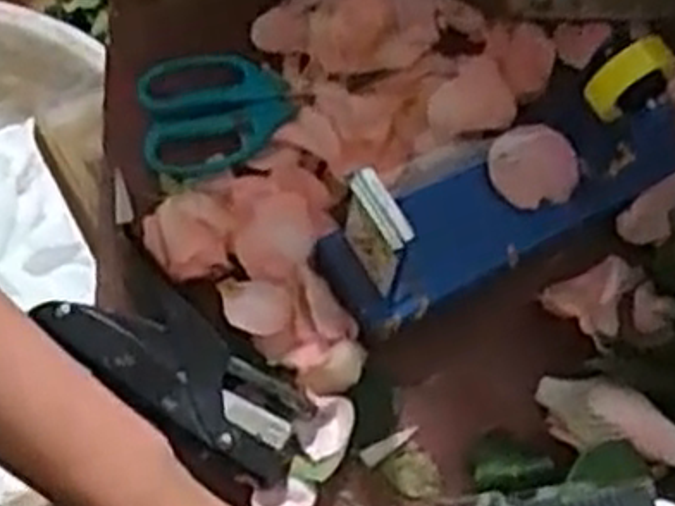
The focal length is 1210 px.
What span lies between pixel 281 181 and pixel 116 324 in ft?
0.394

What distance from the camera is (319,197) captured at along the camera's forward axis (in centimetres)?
66.7

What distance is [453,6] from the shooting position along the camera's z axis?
70.6 cm

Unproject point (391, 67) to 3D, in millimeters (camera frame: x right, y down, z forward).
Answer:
(31, -106, 690)

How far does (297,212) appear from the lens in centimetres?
66.4

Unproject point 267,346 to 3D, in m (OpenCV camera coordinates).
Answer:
(-0.036, 0.049, 0.630)

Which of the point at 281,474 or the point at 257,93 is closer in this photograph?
the point at 281,474

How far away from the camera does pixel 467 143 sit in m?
0.640

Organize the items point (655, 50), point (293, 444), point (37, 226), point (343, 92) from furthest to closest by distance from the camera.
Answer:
point (37, 226) > point (343, 92) > point (293, 444) > point (655, 50)

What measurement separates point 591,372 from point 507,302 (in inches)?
2.43

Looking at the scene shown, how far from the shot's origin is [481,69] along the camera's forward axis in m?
0.697

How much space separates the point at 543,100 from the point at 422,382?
172mm

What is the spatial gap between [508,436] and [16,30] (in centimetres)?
81.2

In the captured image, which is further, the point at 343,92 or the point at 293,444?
the point at 343,92

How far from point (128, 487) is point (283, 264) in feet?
0.571

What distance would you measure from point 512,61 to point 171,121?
0.651 ft

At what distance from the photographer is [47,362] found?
0.489 metres

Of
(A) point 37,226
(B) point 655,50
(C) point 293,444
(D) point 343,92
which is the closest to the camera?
(B) point 655,50

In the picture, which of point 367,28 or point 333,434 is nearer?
point 333,434

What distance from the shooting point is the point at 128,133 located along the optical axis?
68.3cm

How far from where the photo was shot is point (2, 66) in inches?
50.26

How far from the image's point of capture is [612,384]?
0.623 m

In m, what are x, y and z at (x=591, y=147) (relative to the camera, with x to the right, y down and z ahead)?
(0.135, -0.056, 0.646)
